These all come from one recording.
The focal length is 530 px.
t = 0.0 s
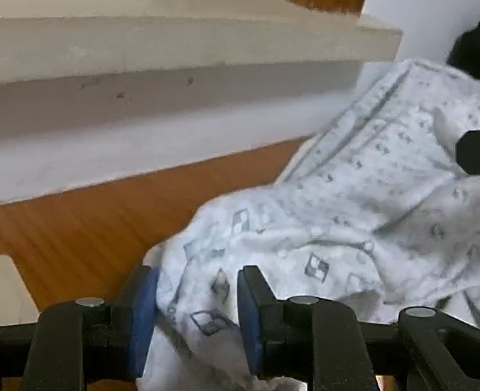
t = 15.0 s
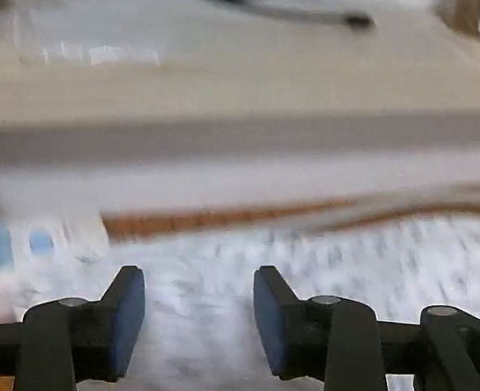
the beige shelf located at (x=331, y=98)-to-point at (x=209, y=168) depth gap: 5.6 centimeters
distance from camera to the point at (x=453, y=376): 7.6 centimeters
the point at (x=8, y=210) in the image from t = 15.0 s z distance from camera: 30.2 centimeters
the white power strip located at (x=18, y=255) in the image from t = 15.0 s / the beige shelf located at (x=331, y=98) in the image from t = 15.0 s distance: 17.5 centimeters
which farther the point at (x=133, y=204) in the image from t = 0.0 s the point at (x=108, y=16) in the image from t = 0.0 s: the point at (x=133, y=204) in the image from t = 0.0 s
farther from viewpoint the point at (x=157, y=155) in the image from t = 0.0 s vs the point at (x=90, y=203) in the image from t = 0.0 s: the point at (x=157, y=155) in the image from t = 0.0 s
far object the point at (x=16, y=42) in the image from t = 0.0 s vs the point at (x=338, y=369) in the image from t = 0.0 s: the point at (x=16, y=42) in the image from t = 0.0 s
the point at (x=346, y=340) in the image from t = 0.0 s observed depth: 9.0 centimeters
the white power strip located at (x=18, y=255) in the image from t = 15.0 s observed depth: 24.6 centimeters
